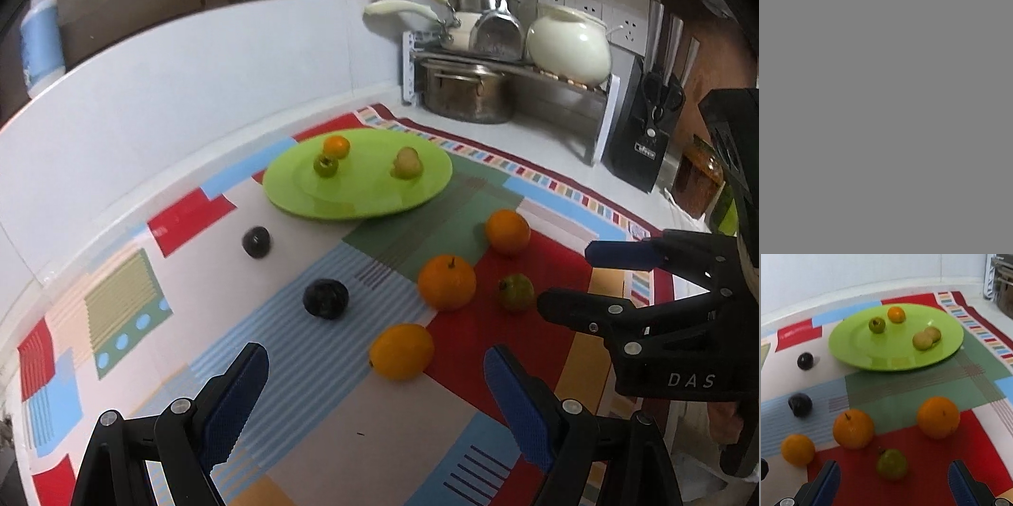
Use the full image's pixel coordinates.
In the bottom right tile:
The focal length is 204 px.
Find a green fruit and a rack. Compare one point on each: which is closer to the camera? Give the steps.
Green fruit: pixel (892, 464), depth: about 16.2 cm
Rack: pixel (990, 271), depth: about 37.9 cm
Comparison: 16.2 < 37.9
Answer: green fruit
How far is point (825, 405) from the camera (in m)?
0.24
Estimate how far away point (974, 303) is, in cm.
42.6
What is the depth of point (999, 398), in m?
0.23
